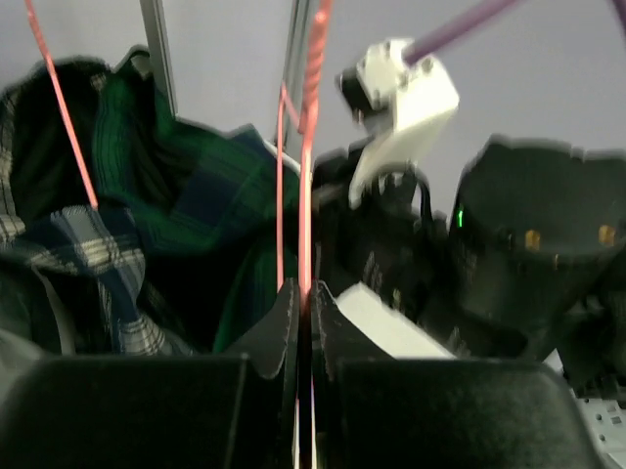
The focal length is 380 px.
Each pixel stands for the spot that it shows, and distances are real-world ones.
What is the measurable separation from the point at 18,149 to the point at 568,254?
48.2cm

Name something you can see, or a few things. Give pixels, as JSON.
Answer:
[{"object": "pink hanger", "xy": [307, 146]}]

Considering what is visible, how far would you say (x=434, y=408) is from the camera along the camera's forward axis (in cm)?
3.1

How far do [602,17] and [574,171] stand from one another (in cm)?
50.9

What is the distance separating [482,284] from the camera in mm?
146

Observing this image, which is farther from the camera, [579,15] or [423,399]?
[579,15]

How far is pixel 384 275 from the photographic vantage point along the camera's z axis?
8.33 inches

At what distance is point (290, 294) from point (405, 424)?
93 mm

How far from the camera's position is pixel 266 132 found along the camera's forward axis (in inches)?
39.78

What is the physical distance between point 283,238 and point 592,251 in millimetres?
225

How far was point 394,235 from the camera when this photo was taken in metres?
0.214

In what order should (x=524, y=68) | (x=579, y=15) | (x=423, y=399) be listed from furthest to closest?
1. (x=524, y=68)
2. (x=579, y=15)
3. (x=423, y=399)

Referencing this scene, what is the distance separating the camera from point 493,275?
13.8 cm

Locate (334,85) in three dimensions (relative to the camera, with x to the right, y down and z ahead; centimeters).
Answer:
(4.3, -33.5, 83.5)

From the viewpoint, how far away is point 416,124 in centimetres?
18.1

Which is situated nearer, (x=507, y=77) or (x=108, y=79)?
(x=108, y=79)

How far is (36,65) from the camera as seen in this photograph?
0.553m

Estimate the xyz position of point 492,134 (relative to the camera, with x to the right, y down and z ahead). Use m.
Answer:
(0.299, -0.175, 0.637)
